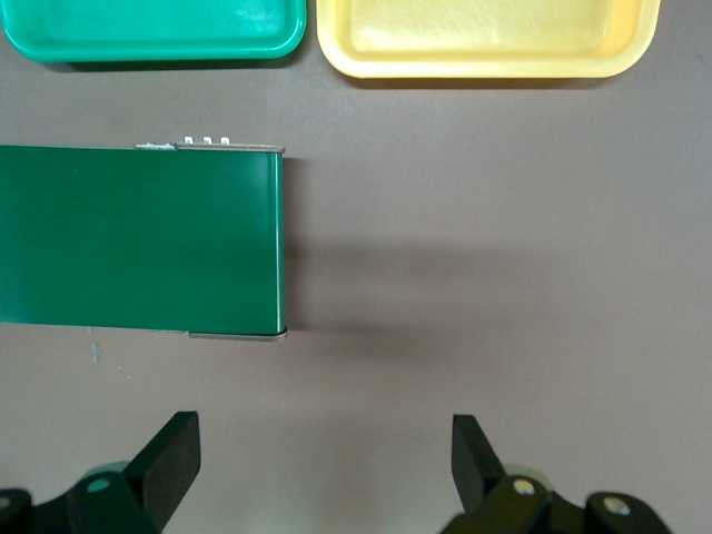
* **gripper lateral delta to the yellow tray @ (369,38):** right by 22 mm
* **forward gripper travel left to the yellow tray:** 229 mm
* **Vertical TCP aim correction toward the yellow tray (wrist cam):** up
